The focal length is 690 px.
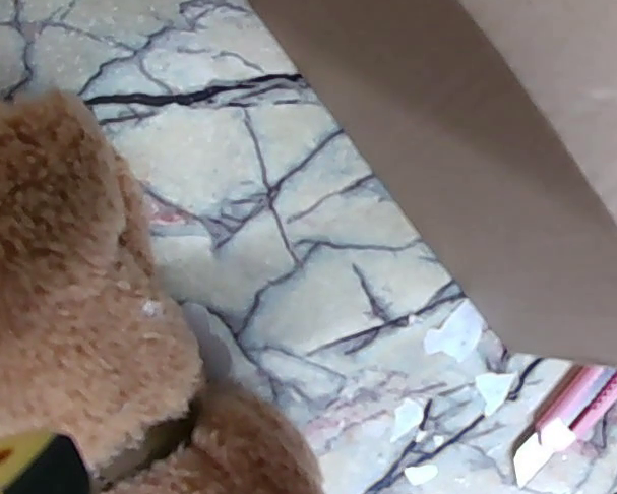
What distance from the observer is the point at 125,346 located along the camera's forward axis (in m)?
0.204

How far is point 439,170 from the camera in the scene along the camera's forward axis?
0.831ft

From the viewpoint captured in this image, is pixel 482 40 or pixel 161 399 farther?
pixel 161 399

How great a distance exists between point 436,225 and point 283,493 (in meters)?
0.140

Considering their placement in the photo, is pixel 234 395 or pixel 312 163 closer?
pixel 234 395

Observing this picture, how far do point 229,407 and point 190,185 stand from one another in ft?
0.376

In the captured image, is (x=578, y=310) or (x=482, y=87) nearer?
(x=482, y=87)

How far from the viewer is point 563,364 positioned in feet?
1.096

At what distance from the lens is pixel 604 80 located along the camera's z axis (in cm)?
16.5

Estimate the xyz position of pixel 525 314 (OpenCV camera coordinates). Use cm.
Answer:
(8.8, 2.9, 27.1)

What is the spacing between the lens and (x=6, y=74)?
1.002 ft

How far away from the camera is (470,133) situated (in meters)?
0.209

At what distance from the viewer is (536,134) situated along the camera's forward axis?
0.175m

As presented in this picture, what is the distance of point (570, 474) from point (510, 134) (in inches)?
8.87

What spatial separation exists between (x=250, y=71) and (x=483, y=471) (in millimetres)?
230

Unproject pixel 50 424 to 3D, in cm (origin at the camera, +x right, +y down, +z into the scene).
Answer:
(-7.7, 5.5, 18.6)

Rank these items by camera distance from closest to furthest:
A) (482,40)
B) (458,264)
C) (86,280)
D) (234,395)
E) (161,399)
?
(482,40)
(86,280)
(161,399)
(234,395)
(458,264)

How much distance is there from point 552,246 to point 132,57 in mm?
217

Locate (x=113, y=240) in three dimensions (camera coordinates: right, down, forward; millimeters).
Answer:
(-63, -1, 213)

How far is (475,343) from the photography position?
0.328 metres

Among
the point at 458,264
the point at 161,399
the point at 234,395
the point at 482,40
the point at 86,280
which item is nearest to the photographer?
the point at 482,40

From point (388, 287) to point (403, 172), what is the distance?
0.205 feet

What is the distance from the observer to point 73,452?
0.329 ft
